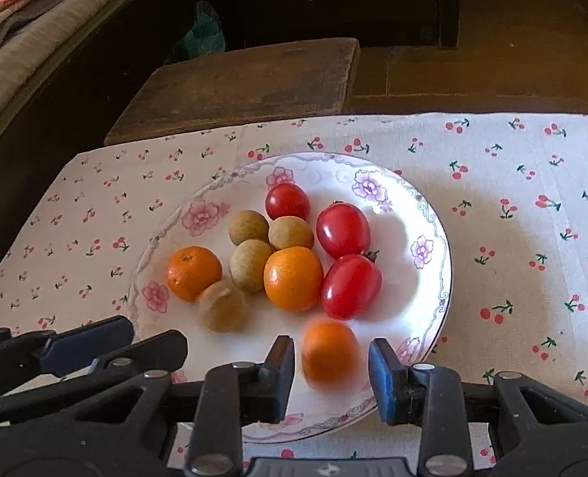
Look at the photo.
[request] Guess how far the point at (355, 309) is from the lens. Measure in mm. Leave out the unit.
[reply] 203
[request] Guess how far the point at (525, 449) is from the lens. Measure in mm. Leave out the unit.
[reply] 52
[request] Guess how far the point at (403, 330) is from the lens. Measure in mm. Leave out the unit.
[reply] 192
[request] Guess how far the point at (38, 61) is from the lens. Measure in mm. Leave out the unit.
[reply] 411
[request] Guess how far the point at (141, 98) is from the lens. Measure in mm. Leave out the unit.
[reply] 460
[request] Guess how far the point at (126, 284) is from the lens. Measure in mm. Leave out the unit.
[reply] 283
